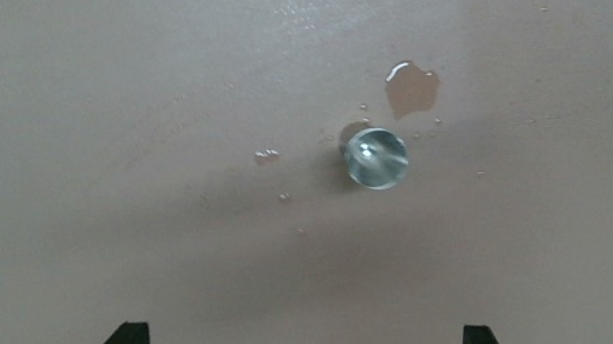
Q1. Along the approach direction, how far must the gripper still advance to reach the small puddle at (414, 89)?
A1. The small puddle at (414, 89): 37.1cm.

Q2. Left/right offset of the small puddle at (414, 89) with respect to the end effector?
A2. About 8.2cm right.

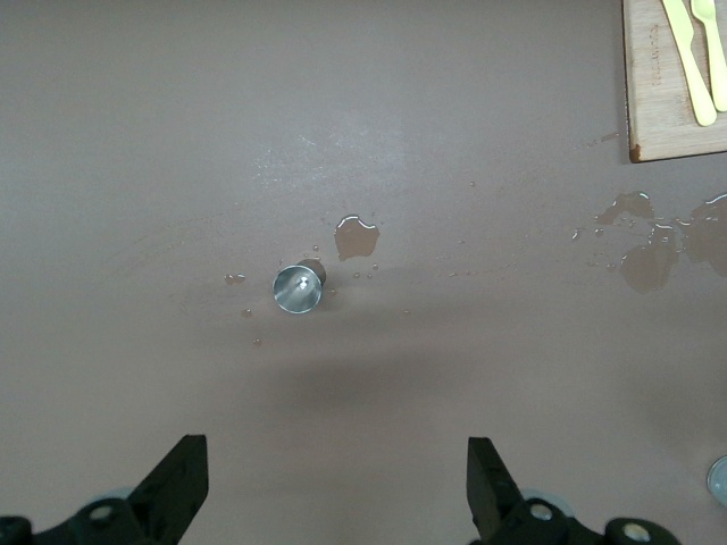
Q3. Along the approach direction, how far must the gripper still advance to reach the jigger at (298, 290)?
A3. The jigger at (298, 290): 27.3cm.

Q4. Left/right offset of the jigger at (298, 290) with respect to the end effector?
A4. About 5.8cm left.

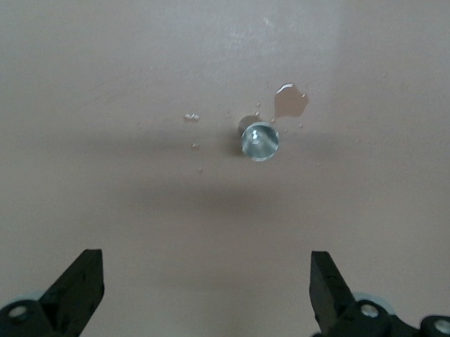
Q5. Along the approach direction, how far must the gripper still advance to reach the small steel jigger at (260, 141)?
A5. The small steel jigger at (260, 141): 28.4cm.

Q6. Left/right offset of the small steel jigger at (260, 141) with respect to the end effector?
A6. About 4.8cm right.

